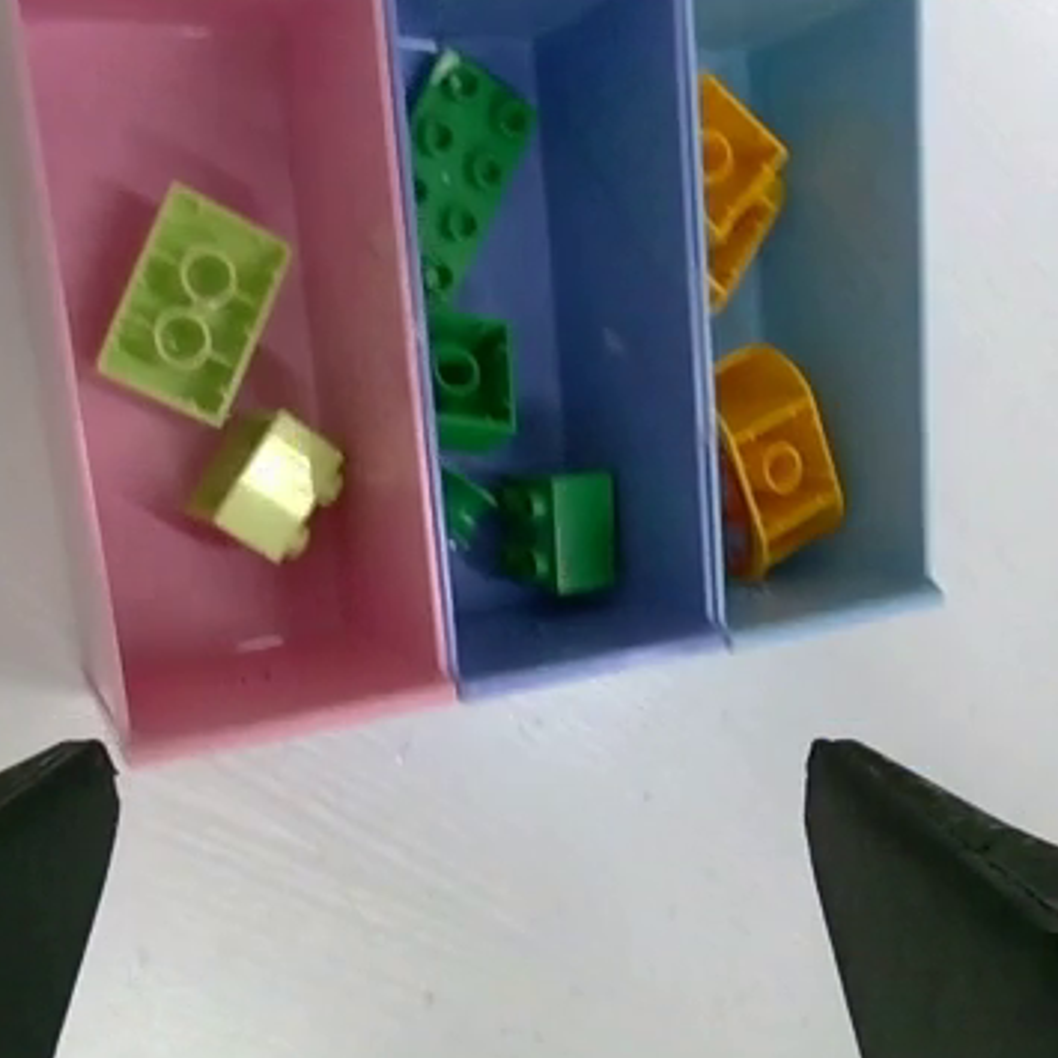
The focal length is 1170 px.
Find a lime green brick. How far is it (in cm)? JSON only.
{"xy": [195, 311], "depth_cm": 27.7}
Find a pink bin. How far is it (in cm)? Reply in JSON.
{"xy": [201, 49], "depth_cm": 28.8}
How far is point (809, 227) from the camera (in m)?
0.344
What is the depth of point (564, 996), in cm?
38.2
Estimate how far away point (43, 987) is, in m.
0.130
